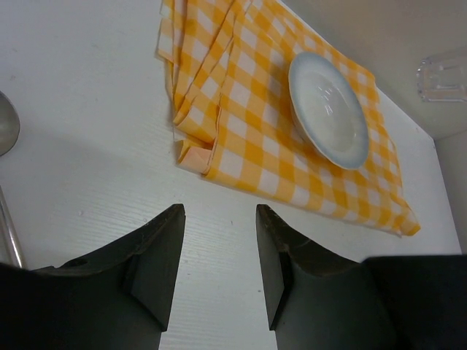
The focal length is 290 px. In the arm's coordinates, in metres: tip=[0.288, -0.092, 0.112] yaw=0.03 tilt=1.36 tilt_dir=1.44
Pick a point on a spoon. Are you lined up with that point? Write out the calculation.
Spoon: pixel (9, 116)
Where the gripper would land if lowered straight down: (148, 244)
Error right in the image ≈ -0.110 m
Error up in the image ≈ 0.069 m
Image right, in the arm's axes = (cos(yaw), sin(yaw)) = (cos(0.03), sin(0.03)) = (1.000, 0.030)
Image up, in the arm's axes = (-sin(yaw), cos(yaw)) = (-0.030, 1.000)
Move = error right × image right + error up × image up = -0.110 × (1.000, 0.030) + 0.069 × (-0.030, 1.000) = (-0.112, 0.066) m
New position = tip + move = (0.288, -0.092) + (-0.112, 0.066) = (0.176, -0.026) m
Distance to move = √((-0.112)² + 0.066²) = 0.130 m
Lined up (within 0.02 m)? 0.130 ≥ 0.02, so no
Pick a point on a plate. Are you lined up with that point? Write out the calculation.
Plate: pixel (330, 120)
Where the gripper would land if lowered straight down: (148, 244)
Error right in the image ≈ 0.259 m
Error up in the image ≈ 0.217 m
Image right, in the arm's axes = (cos(yaw), sin(yaw)) = (cos(0.03), sin(0.03)) = (1.000, 0.030)
Image up, in the arm's axes = (-sin(yaw), cos(yaw)) = (-0.030, 1.000)
Move = error right × image right + error up × image up = 0.259 × (1.000, 0.030) + 0.217 × (-0.030, 1.000) = (0.252, 0.225) m
New position = tip + move = (0.288, -0.092) + (0.252, 0.225) = (0.540, 0.133) m
Distance to move = √(0.252² + 0.225²) = 0.338 m
Lined up (within 0.02 m)? 0.338 ≥ 0.02, so no
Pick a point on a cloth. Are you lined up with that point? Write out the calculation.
Cloth: pixel (237, 47)
Where the gripper would land if lowered straight down: (148, 244)
Error right in the image ≈ 0.078 m
Error up in the image ≈ 0.252 m
Image right, in the arm's axes = (cos(yaw), sin(yaw)) = (cos(0.03), sin(0.03)) = (1.000, 0.030)
Image up, in the arm's axes = (-sin(yaw), cos(yaw)) = (-0.030, 1.000)
Move = error right × image right + error up × image up = 0.078 × (1.000, 0.030) + 0.252 × (-0.030, 1.000) = (0.070, 0.254) m
New position = tip + move = (0.288, -0.092) + (0.070, 0.254) = (0.358, 0.162) m
Distance to move = √(0.070² + 0.254²) = 0.263 m
Lined up (within 0.02 m)? 0.263 ≥ 0.02, so no
